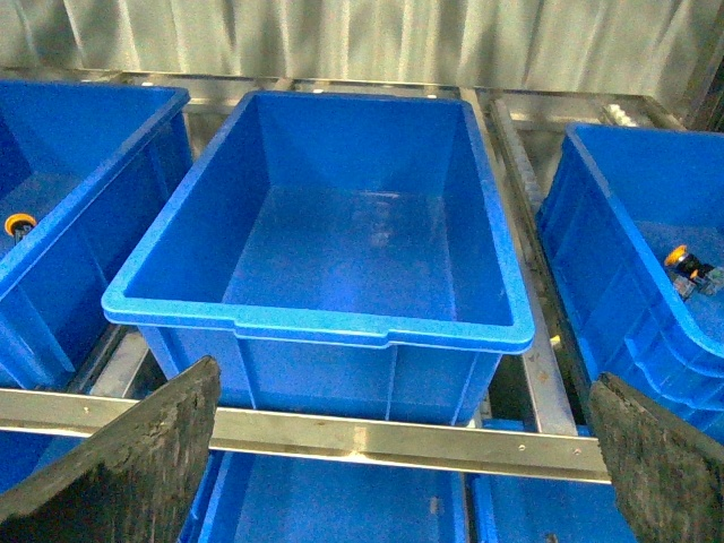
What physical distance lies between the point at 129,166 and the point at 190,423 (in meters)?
0.579

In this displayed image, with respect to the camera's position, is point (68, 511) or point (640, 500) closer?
point (68, 511)

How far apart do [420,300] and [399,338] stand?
27.6 centimetres

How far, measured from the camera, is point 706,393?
0.369 metres

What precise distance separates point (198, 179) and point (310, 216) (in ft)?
0.895

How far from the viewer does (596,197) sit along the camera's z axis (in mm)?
525

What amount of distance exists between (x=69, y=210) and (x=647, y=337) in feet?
1.867

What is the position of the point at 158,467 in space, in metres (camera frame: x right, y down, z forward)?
(-0.035, 0.032, 0.076)

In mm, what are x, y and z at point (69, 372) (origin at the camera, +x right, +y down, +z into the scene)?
(-307, 99, 470)

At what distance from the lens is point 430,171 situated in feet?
2.525

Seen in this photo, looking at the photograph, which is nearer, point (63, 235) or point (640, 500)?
point (640, 500)

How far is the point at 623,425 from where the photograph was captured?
3.46 inches

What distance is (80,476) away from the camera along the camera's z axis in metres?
0.062

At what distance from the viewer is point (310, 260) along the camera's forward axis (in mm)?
663

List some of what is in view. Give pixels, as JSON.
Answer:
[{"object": "bin", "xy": [322, 322]}, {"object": "yellow button", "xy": [678, 256]}, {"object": "yellow-orange cap", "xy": [16, 221]}]

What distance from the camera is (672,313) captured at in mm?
370

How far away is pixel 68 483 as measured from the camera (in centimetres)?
6.1

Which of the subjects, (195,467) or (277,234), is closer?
(195,467)
